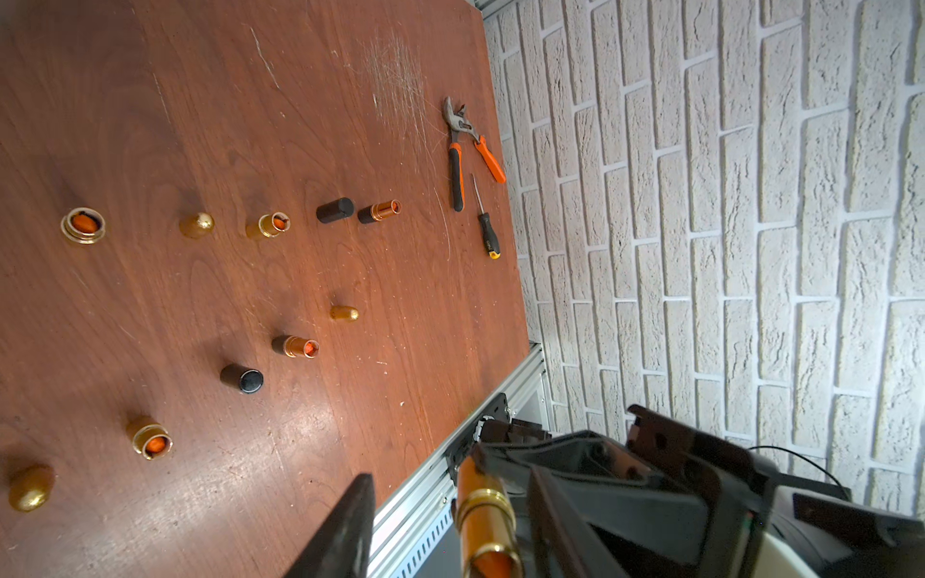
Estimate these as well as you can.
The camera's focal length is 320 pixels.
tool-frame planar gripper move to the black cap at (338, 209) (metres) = 0.128 to the left, 0.008 up
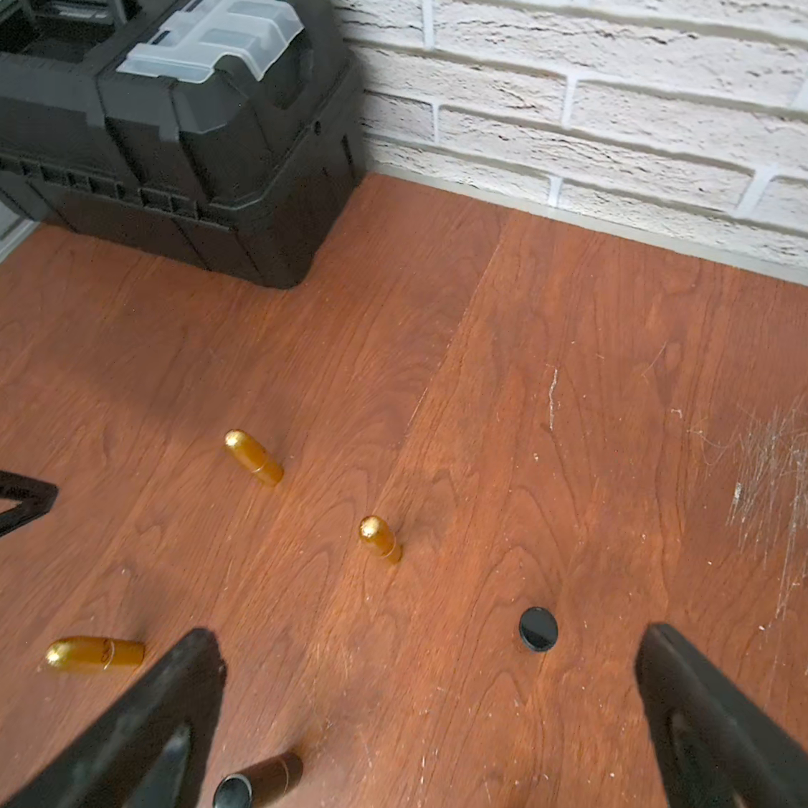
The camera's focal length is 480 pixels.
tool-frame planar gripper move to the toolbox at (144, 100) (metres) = 0.206 to the left, 0.101 up
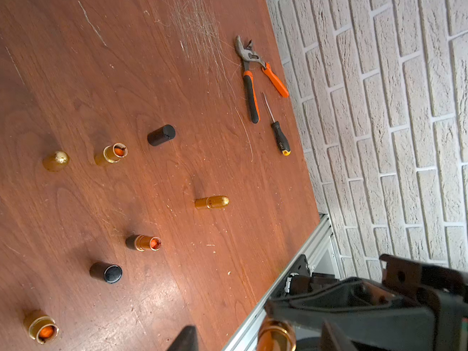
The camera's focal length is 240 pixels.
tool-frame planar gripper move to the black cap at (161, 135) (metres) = 0.146 to the left, 0.002 up
